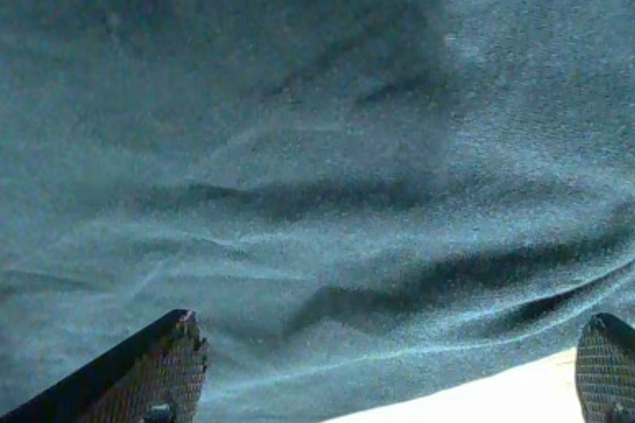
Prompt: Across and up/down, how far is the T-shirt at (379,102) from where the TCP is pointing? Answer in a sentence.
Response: Shift 0.3 centimeters left and 1.8 centimeters up.

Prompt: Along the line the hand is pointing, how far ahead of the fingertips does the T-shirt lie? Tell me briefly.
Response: Something like 7.2 centimeters.

